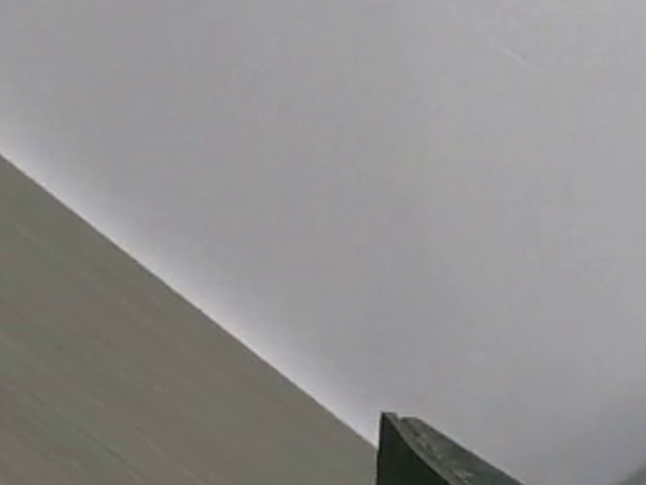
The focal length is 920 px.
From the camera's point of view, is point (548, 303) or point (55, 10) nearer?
point (55, 10)

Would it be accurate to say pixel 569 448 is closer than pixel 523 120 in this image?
No

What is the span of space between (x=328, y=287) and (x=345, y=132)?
139mm

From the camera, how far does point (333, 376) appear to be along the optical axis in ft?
2.793

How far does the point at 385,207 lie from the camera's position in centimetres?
78.7

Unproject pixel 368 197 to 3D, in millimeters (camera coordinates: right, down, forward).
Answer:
(35, -36, 783)

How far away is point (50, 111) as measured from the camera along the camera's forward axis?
767mm

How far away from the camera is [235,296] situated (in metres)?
0.825

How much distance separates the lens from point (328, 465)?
0.763 m

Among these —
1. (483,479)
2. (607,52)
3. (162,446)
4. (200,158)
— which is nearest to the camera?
(483,479)

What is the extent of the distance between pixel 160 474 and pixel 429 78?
0.367 metres

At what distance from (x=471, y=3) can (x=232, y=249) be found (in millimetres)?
275

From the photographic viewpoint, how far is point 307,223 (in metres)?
0.796

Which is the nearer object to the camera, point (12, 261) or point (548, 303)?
point (12, 261)

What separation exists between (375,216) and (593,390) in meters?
0.250

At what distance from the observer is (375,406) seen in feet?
2.836

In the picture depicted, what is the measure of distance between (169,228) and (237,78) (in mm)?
147

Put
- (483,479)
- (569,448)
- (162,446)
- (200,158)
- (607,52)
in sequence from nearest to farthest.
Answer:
(483,479)
(162,446)
(607,52)
(200,158)
(569,448)

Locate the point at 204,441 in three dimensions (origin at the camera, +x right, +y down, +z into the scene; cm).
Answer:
(-8.7, 14.7, 66.4)

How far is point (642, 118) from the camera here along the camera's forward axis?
749 millimetres

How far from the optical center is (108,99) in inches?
29.92

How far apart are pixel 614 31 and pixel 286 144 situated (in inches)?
10.02

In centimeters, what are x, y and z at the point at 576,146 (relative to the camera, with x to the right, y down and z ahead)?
(19.3, -7.3, 75.9)
